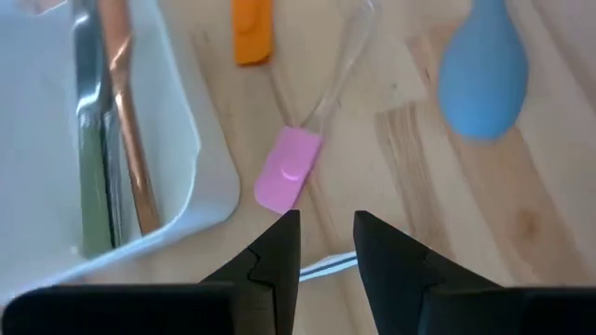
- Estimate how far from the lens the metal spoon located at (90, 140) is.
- about 19.8 cm
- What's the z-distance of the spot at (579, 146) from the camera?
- about 18.8 cm
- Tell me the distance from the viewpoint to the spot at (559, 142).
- about 19.0 cm
